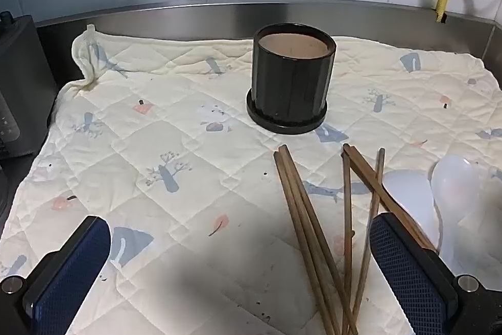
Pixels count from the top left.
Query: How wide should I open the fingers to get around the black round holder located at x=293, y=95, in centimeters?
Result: 9.5 centimeters
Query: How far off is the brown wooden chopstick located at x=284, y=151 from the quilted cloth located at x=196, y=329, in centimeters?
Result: 22.7 centimeters
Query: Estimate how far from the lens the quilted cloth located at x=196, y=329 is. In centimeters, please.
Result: 22.6 centimeters
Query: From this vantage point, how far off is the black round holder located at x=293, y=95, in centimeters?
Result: 37.1 centimeters
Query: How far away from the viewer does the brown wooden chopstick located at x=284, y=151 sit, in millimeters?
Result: 379 millimeters
